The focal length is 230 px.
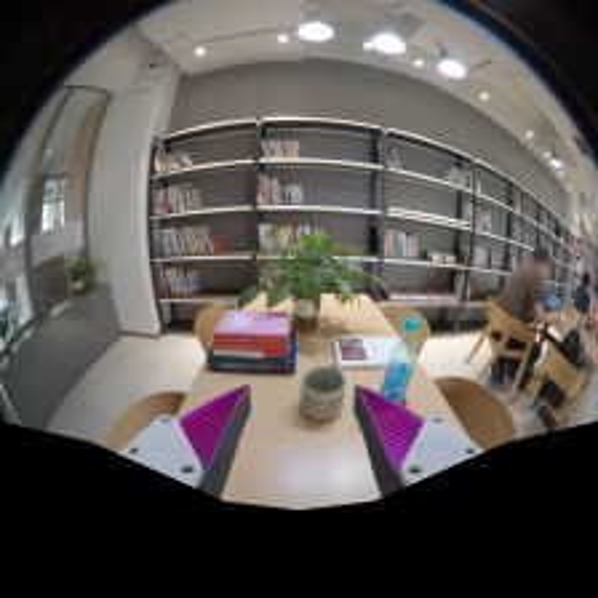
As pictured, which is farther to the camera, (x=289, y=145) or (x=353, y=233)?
(x=353, y=233)

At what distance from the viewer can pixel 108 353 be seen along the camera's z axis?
1.726m

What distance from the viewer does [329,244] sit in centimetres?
76.5

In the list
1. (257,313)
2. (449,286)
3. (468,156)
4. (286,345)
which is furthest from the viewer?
(449,286)

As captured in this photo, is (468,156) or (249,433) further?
(468,156)

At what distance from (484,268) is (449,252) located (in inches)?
18.46

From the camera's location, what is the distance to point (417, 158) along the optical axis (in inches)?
72.60

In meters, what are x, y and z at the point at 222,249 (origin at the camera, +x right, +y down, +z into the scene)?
(-0.729, -0.461, 2.096)

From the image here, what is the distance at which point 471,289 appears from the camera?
84.26 inches

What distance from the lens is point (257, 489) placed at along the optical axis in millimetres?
298

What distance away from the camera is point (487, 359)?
1733mm

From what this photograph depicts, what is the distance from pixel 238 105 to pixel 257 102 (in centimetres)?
19.3

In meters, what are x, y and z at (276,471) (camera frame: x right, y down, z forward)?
(-0.044, 0.321, 0.343)

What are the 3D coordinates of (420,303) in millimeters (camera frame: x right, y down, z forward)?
(1170, 46, 2059)

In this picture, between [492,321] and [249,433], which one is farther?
[492,321]

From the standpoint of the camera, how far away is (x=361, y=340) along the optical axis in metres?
0.778

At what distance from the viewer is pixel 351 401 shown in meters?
0.529

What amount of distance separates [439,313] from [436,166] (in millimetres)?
1704

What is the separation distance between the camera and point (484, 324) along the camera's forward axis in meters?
2.345

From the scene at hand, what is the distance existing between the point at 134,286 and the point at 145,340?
0.583m

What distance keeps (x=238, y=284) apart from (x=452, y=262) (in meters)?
2.219

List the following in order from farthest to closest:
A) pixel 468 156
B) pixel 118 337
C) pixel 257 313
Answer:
pixel 118 337 > pixel 468 156 > pixel 257 313

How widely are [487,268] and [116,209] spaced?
4013mm
